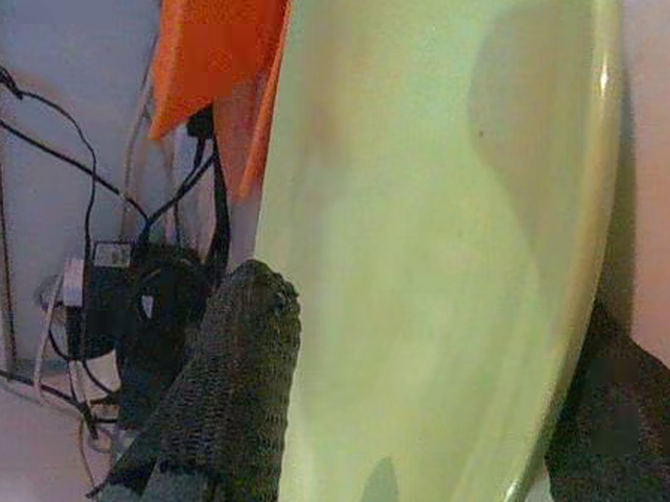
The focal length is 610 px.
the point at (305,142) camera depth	25.5 centimeters
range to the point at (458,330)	12.9 centimeters
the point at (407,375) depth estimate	15.4 centimeters
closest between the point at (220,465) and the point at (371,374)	the point at (220,465)
